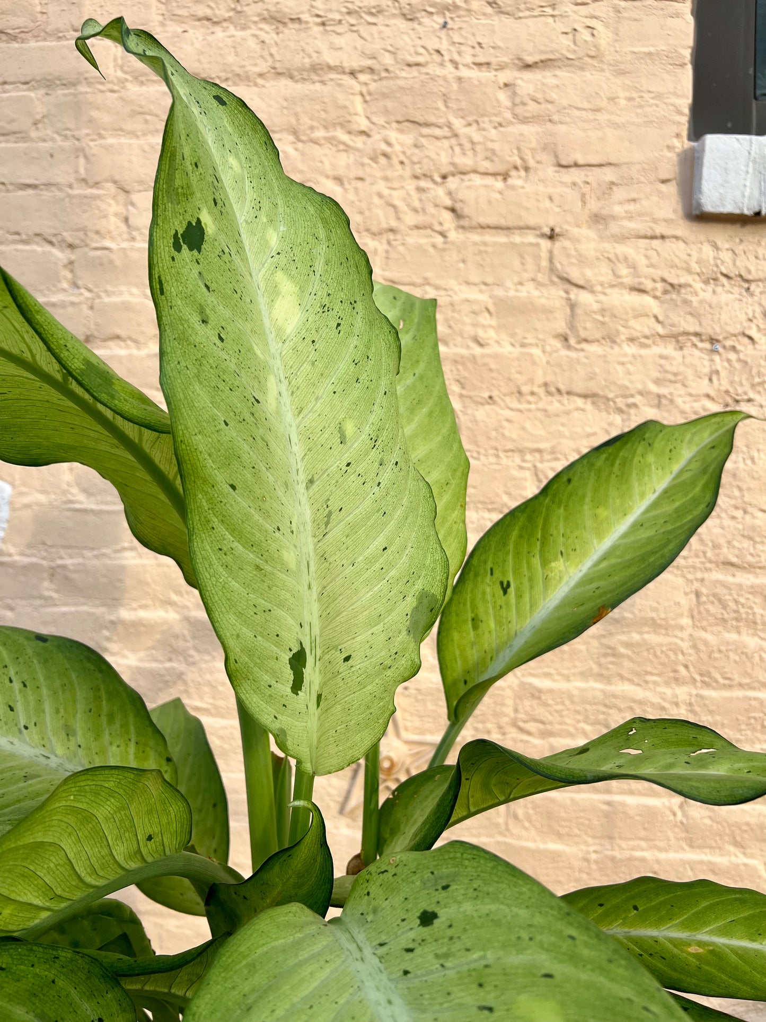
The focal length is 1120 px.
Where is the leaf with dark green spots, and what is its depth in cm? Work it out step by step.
Location: (286, 428)
Edge pixels: (148, 35), (362, 756)
Size in the image = √((362 − 148)² + (756 − 35)²) = 752 px
Actual size ≈ 42.0 cm
Depth = focal length × actual size ÷ size in the image = 1120 × 42.0 ÷ 752 = 62.6 cm
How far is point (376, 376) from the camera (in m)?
0.648
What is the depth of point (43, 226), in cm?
148.4
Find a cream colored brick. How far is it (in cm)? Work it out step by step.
Location: (533, 39)
Edge pixels: (454, 43), (607, 35)
Size in the image = √((607 − 454)² + (43 − 35)²) = 153 px
Actual size ≈ 19.3 cm
Depth = focal length × actual size ÷ size in the image = 1120 × 19.3 ÷ 153 = 141.3 cm
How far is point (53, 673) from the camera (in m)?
0.770
